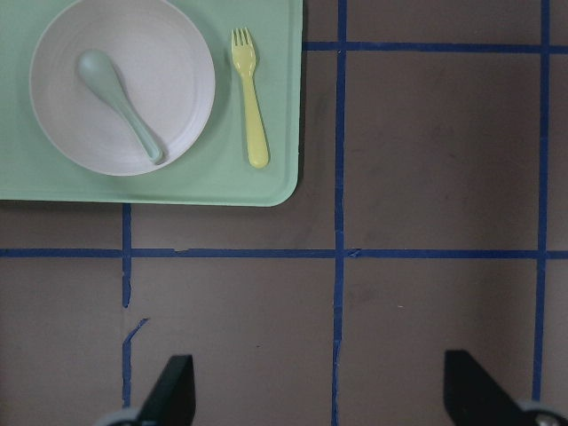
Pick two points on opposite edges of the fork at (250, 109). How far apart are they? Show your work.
Real size ≈ 15.8 cm
Edges: (239, 29), (259, 168)
Apparent size = √((259 - 239)² + (168 - 29)²) = 140 px
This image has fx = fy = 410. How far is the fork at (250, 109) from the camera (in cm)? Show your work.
Distance = focal length · real size / apparent size = 410 · 15.8 / 140 = 46.3 cm
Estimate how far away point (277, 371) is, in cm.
48.5
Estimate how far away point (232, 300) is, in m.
0.48
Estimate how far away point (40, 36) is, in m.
0.44
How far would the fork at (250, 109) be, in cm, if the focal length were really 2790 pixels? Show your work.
Distance = focal length · real size / apparent size = 2790 · 15.8 / 140 = 314.9 cm
